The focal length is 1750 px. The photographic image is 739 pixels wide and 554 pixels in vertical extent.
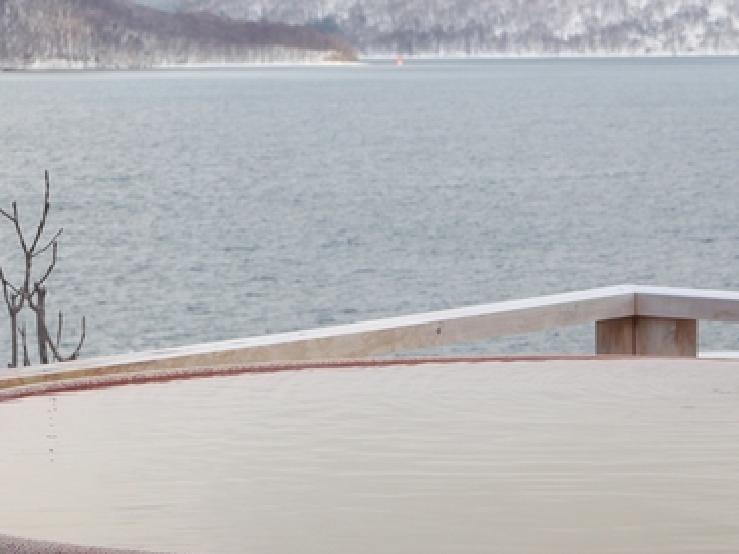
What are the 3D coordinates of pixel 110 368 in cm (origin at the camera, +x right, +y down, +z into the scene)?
(-57, 21, 392)

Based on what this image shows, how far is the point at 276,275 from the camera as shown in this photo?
145ft

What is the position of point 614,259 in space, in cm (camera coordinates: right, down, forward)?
(662, -47, 4691)

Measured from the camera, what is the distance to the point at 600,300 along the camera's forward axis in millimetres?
5047

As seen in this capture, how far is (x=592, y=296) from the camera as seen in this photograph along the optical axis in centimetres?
503

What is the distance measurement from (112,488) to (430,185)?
6566 cm

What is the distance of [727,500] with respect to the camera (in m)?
2.14

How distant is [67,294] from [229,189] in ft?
86.2

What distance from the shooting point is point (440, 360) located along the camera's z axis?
12.0 feet

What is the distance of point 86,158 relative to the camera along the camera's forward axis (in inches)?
3160

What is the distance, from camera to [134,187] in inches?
2665

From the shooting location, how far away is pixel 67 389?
3.34 m

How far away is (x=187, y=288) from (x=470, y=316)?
124ft

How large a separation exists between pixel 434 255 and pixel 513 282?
18.4 ft

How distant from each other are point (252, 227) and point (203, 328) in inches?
759

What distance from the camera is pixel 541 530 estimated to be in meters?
1.96

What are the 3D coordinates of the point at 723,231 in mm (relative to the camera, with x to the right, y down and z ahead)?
(10424, -1347, 50929)

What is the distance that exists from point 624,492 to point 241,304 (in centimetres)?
3705
